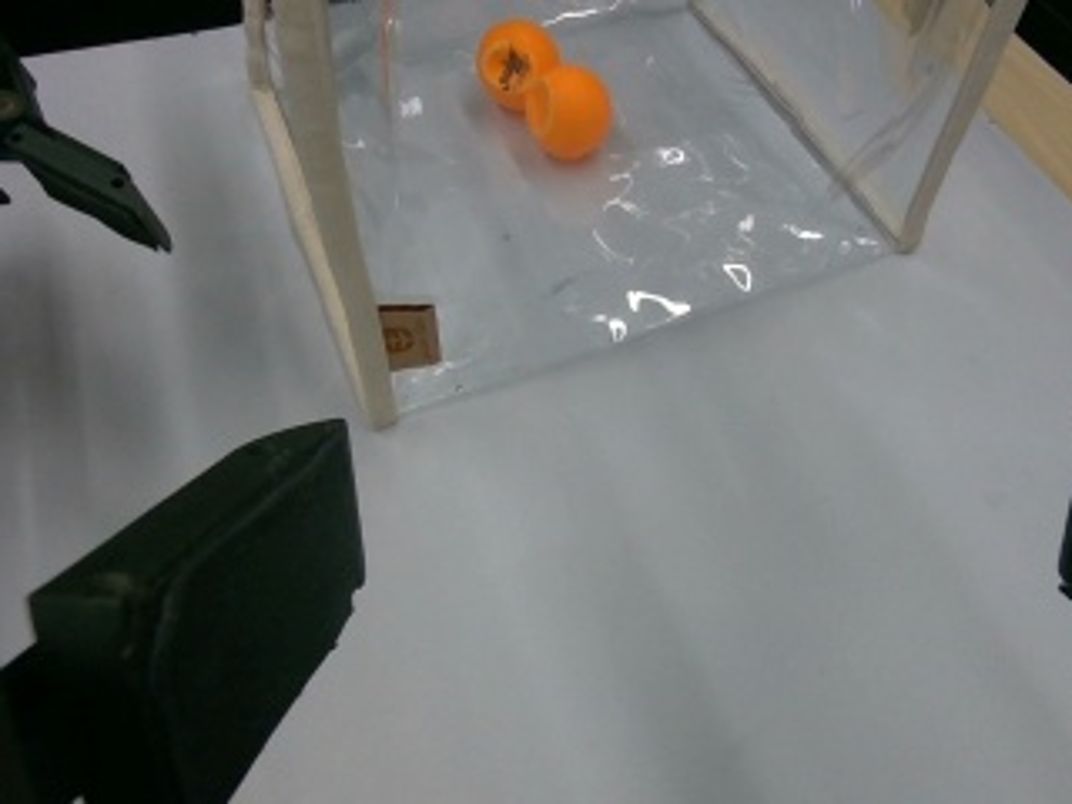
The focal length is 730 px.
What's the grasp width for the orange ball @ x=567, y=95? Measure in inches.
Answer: The orange ball @ x=567, y=95 is roughly 1.5 in across.
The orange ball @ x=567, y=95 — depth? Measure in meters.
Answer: The camera sees the orange ball @ x=567, y=95 at a depth of 0.331 m.
